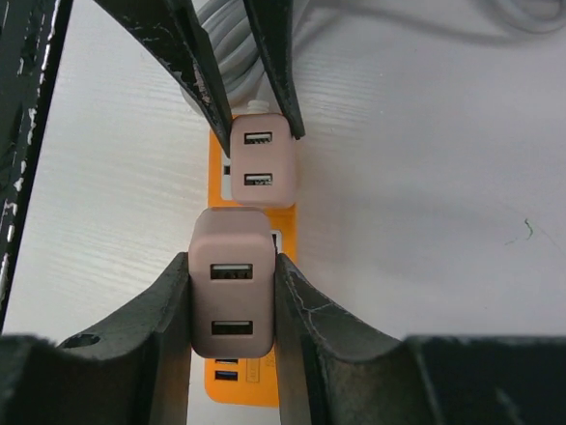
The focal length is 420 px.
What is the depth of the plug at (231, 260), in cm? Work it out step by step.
Actual size ≈ 4.7 cm
Opposite edges: (231, 208), (231, 357)
Size in pixels = 357 − 208 = 149 px
Depth = focal length × actual size / size in pixels = 420 × 4.7 / 149 = 13.2 cm
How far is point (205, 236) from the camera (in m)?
0.122
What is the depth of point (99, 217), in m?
0.274
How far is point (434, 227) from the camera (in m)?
0.240
